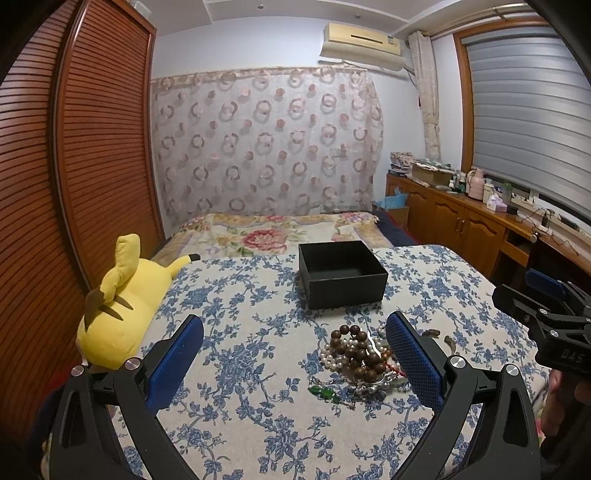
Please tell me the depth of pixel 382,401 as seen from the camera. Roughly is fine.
The camera is 0.20 meters from pixel 382,401.
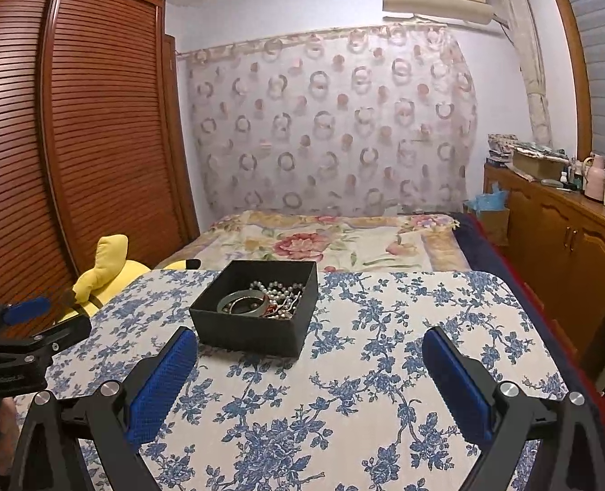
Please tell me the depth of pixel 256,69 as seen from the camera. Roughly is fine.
The camera is 1.87 meters from pixel 256,69.
